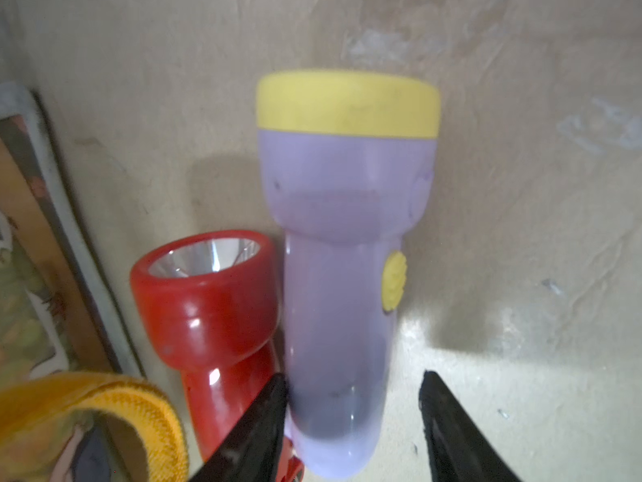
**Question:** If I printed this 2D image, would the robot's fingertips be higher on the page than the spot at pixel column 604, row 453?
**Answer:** yes

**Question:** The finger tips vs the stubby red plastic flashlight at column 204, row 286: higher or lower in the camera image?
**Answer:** lower

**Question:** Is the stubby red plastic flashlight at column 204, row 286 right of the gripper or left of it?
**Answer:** left

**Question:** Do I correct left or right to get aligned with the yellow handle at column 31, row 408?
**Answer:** left

